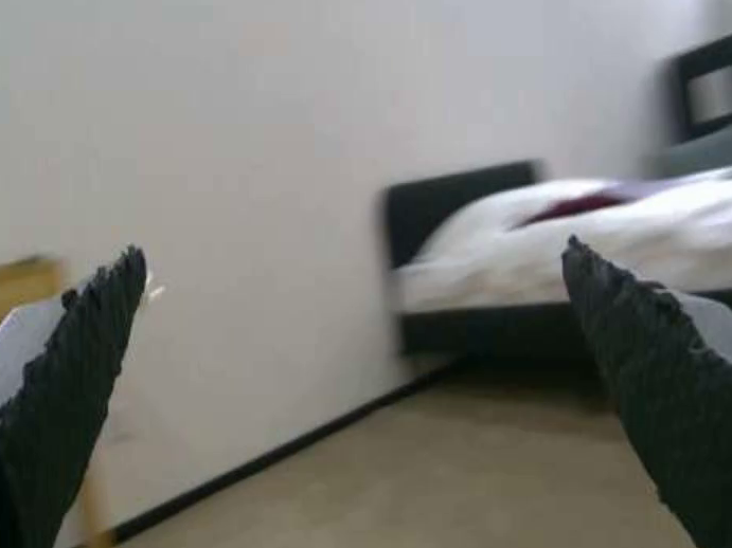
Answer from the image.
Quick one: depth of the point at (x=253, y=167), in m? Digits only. 2.26
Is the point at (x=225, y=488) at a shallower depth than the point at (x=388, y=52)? Yes
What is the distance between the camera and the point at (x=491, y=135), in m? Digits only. 3.39
